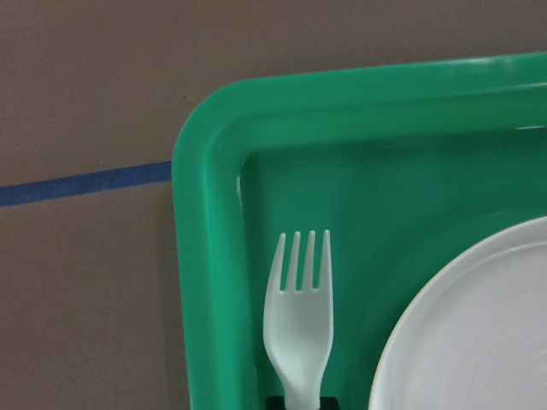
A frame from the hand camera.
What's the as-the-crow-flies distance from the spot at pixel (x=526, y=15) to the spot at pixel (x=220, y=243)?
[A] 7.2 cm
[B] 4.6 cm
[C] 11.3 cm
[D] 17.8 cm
D
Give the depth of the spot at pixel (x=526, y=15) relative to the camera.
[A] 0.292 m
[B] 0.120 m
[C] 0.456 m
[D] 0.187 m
D
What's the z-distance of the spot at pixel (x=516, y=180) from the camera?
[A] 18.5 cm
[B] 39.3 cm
A
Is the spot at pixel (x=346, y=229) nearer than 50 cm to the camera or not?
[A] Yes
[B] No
A
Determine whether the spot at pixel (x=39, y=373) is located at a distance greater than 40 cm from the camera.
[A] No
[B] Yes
A
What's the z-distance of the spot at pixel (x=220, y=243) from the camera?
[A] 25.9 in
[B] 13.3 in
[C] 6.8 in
C
